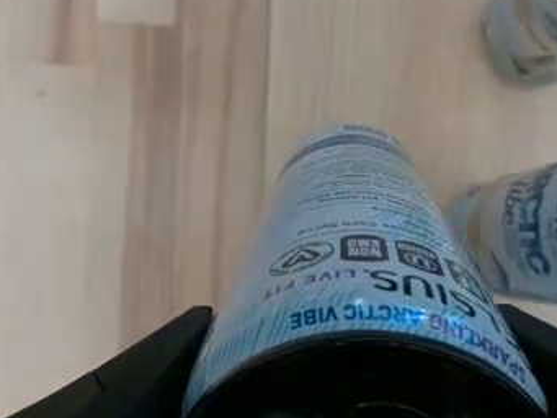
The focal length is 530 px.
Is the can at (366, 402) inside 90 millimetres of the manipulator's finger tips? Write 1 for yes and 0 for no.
1
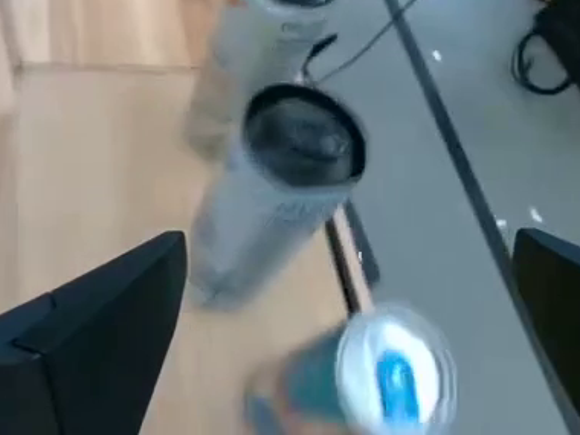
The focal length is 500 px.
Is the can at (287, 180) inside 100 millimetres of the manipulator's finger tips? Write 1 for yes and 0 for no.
1
